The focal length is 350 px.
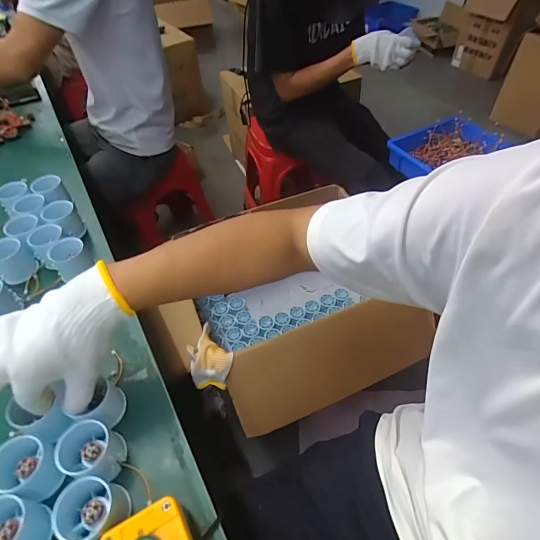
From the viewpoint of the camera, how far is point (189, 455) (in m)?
0.388

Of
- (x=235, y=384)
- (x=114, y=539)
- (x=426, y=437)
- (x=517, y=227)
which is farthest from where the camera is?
(x=235, y=384)

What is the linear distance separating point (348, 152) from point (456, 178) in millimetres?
1081

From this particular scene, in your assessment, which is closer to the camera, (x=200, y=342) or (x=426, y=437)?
(x=426, y=437)

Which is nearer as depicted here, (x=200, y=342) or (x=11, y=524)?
(x=11, y=524)

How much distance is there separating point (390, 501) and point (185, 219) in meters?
1.680

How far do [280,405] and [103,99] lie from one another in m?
1.031

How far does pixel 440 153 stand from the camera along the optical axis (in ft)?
3.817

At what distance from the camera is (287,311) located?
3.960 ft

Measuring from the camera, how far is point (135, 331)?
0.489 metres

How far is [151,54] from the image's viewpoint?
1.021 m

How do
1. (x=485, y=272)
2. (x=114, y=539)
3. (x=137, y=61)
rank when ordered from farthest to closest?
(x=137, y=61), (x=114, y=539), (x=485, y=272)

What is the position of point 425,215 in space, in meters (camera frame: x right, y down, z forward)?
(0.112, -0.039, 0.257)

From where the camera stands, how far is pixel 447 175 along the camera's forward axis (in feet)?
0.860

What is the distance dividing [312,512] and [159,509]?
0.292 m

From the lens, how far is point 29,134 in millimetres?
910

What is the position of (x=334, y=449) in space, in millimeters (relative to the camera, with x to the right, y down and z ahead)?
(103, 286, 559)

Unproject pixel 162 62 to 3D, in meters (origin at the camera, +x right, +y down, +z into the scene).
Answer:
(-0.318, -0.615, 1.064)

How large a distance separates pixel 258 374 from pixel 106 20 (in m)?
0.961

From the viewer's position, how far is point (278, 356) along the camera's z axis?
78.7 centimetres

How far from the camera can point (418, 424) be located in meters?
0.488

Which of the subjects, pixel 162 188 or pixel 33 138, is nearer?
pixel 33 138

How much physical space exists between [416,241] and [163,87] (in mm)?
1068
